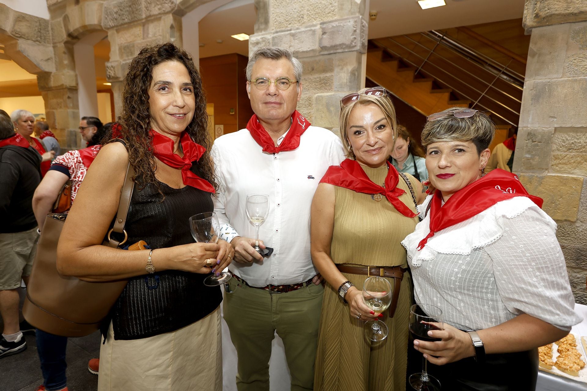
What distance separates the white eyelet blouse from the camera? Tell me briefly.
Around 0.841 m.

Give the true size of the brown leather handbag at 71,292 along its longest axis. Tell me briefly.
It's 0.441 m long.

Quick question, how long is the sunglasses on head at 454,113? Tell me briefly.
Maybe 0.125 m.

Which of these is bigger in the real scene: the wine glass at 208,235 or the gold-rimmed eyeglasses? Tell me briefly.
The wine glass is bigger.

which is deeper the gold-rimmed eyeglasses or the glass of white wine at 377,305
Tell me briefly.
I think the gold-rimmed eyeglasses.

